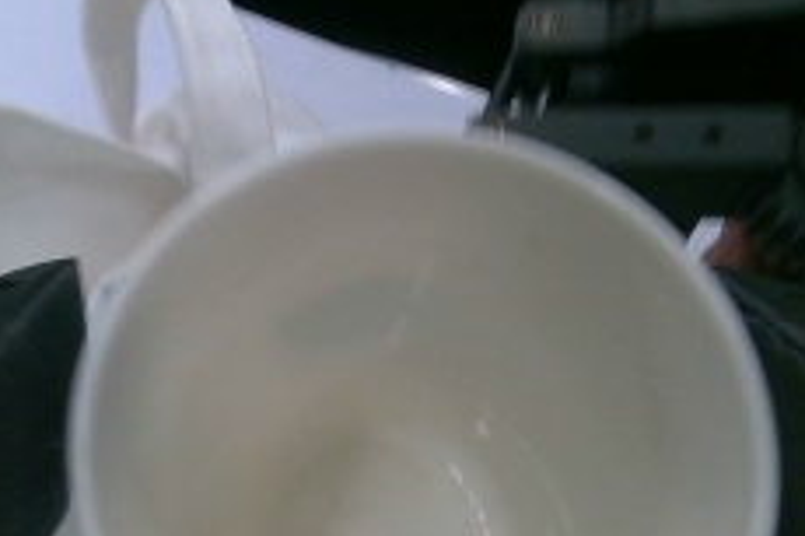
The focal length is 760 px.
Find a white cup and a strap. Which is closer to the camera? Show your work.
White cup: at (425, 478), depth ≈ 12.7 cm
Strap: at (229, 110), depth ≈ 19.8 cm
Comparison: 12.7 < 19.8
Answer: white cup
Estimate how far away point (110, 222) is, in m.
0.23
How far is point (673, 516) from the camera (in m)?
0.09
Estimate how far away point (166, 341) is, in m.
0.10
